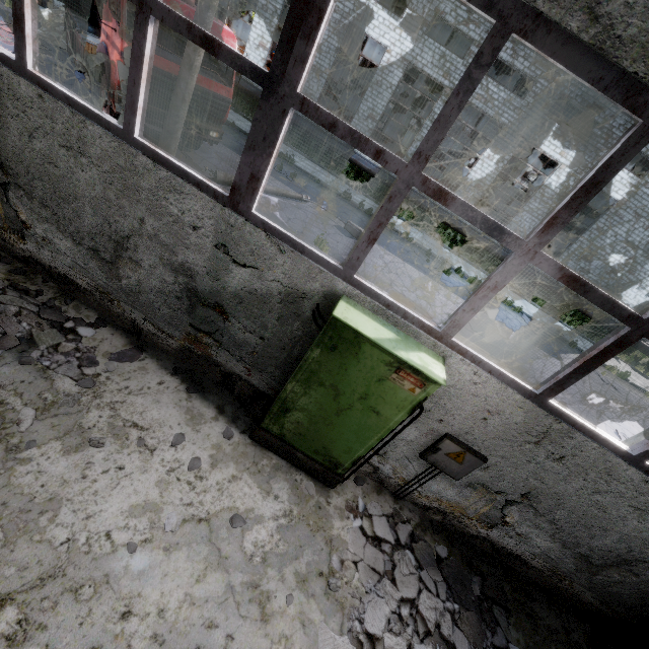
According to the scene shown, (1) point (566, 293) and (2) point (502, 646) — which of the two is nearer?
(2) point (502, 646)

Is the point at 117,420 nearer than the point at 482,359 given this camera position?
No

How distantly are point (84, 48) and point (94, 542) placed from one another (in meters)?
13.4

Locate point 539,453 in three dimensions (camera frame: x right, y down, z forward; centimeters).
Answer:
(263, 158, 396)

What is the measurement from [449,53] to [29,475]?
1063 inches

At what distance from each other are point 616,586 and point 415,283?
9.60 metres

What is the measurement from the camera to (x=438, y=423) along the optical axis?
13.7 ft

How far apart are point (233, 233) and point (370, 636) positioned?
4738mm

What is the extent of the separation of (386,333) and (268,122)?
236 cm

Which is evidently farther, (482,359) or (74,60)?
(74,60)

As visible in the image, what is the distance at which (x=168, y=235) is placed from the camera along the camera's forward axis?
3.92 meters

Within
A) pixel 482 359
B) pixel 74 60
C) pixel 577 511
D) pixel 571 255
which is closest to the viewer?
pixel 482 359

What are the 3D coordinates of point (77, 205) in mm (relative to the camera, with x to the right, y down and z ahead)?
(-3097, -1495, 4070)

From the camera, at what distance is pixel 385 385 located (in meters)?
3.52

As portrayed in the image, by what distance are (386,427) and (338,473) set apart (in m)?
1.20

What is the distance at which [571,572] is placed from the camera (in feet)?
15.9

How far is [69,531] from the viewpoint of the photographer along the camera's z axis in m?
3.07

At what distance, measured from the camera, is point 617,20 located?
2.13 meters

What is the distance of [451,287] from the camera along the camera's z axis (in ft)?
47.4

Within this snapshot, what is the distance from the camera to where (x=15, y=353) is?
396cm

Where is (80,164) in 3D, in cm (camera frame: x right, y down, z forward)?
(-284, -186, 378)

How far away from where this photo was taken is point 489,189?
3784cm

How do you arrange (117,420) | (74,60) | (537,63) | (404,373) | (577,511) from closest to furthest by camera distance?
1. (404,373)
2. (117,420)
3. (577,511)
4. (74,60)
5. (537,63)
